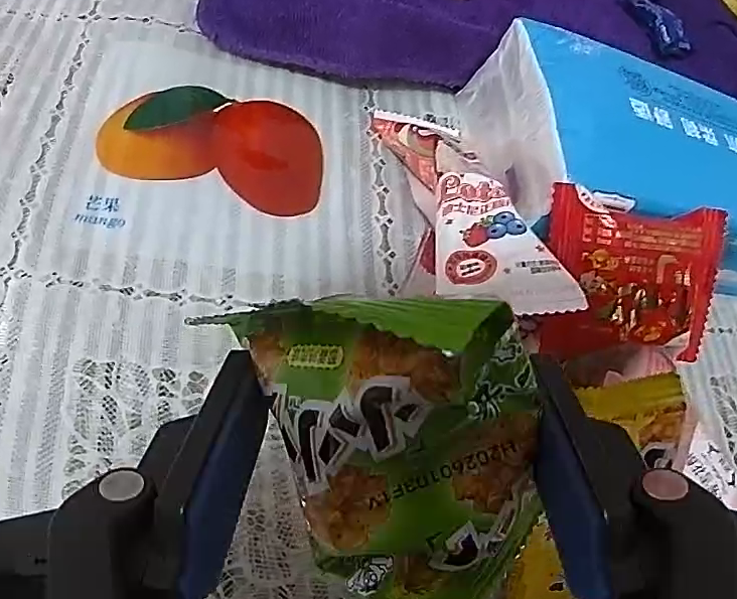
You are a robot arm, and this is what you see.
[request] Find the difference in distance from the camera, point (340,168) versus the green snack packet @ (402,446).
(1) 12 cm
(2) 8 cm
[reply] 1
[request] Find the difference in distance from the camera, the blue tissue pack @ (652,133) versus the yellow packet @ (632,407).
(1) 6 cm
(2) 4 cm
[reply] 1
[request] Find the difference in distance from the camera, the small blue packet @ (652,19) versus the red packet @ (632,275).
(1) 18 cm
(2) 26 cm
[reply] 1
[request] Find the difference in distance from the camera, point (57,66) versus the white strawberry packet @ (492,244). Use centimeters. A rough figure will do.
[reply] 3 cm
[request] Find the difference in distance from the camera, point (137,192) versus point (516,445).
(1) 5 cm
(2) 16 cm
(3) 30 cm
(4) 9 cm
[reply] 4
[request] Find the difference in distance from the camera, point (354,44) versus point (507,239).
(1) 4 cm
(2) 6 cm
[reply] 2
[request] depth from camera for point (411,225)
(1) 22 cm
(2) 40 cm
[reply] 1
